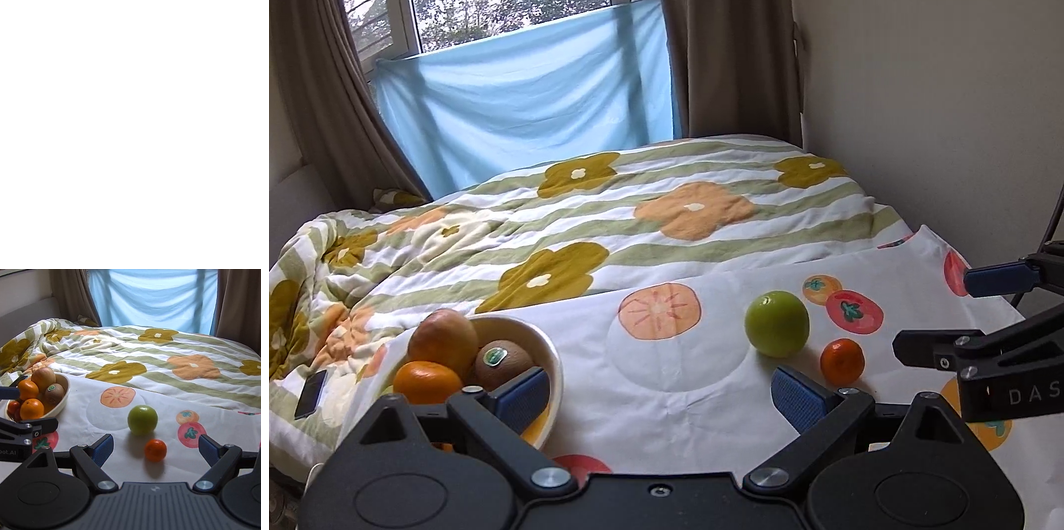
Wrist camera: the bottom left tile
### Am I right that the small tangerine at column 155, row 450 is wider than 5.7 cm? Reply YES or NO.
NO

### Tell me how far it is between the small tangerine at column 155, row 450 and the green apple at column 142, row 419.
5.8 cm

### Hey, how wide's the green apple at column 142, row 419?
5.4 cm

